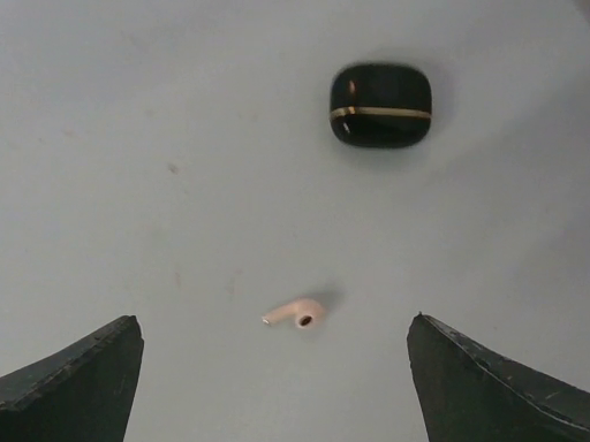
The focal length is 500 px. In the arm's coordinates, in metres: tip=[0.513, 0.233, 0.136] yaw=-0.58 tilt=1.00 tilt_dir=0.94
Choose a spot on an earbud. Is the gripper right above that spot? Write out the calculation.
Earbud: pixel (303, 310)
Where the gripper would land: (258, 326)
Offset right in the image ≈ 0.023 m
Offset up in the image ≈ 0.008 m
Image right, in the arm's axes = (cos(yaw), sin(yaw)) = (cos(-0.58), sin(-0.58)) = (0.836, -0.548)
Image up, in the arm's axes = (-sin(yaw), cos(yaw)) = (0.548, 0.836)
Move = offset right * image right + offset up * image up = 0.023 * (0.836, -0.548) + 0.008 * (0.548, 0.836) = (0.024, -0.006) m
Goal = tip + move = (0.513, 0.233) + (0.024, -0.006) = (0.537, 0.227) m
Distance to move = sqrt(0.024^2 + (-0.006)^2) = 0.025 m
Lined up (within 0.02 m)? 0.025 >= 0.02, so no
